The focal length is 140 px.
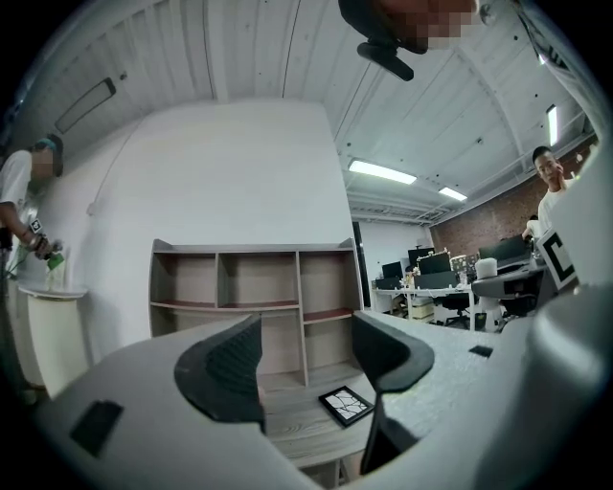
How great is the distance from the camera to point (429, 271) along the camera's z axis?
2037mm

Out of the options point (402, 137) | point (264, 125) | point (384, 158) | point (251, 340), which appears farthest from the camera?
point (384, 158)

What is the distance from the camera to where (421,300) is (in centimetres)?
220.0

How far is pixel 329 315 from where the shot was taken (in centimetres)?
56.5

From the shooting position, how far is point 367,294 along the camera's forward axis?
12.105 feet

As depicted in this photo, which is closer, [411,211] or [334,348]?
[334,348]

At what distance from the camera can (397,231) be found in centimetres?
435.5

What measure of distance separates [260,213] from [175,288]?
0.554 meters

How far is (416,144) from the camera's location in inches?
66.29

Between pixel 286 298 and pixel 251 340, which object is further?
pixel 286 298

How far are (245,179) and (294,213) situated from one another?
0.350m

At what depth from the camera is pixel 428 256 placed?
2.055 meters

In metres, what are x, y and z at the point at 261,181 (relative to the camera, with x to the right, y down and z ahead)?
(-0.261, -0.354, 0.762)

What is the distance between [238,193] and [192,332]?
0.797 metres

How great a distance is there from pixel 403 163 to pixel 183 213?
3.072 metres

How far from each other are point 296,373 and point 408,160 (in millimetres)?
3126

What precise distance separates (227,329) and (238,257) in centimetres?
62.0

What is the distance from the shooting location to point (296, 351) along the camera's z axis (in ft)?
1.875

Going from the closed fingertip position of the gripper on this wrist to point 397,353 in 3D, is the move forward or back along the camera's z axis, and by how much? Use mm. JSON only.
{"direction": "back", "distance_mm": 62}

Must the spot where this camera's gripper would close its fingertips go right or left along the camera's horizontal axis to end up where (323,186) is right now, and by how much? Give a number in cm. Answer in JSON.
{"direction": "right", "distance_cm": 8.4}

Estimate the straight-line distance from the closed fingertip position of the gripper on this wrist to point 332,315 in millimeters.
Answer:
524

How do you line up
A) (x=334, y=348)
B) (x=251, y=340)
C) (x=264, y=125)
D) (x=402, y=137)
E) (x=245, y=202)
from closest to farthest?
1. (x=251, y=340)
2. (x=334, y=348)
3. (x=245, y=202)
4. (x=264, y=125)
5. (x=402, y=137)

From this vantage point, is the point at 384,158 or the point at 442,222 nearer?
the point at 384,158

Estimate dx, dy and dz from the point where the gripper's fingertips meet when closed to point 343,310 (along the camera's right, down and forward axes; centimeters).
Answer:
(15.6, 25.9, 51.9)

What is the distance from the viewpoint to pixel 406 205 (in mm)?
3356

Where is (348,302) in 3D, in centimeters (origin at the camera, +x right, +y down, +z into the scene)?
(19.2, 28.5, 65.2)

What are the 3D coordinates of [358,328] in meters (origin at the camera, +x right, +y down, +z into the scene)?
(0.032, 0.054, 0.081)
